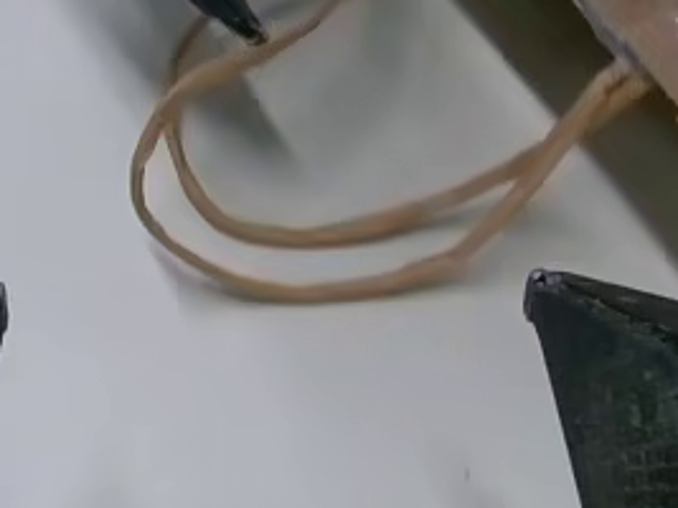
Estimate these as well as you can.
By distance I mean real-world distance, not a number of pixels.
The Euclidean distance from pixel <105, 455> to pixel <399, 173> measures 8.7cm.
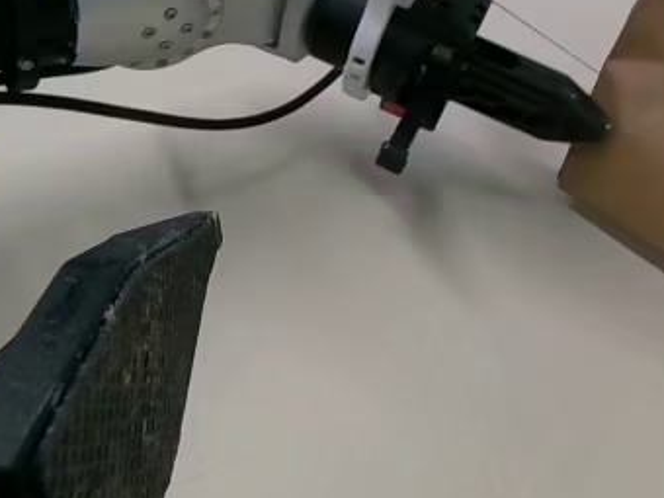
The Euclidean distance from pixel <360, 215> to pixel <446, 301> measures 6.4cm.
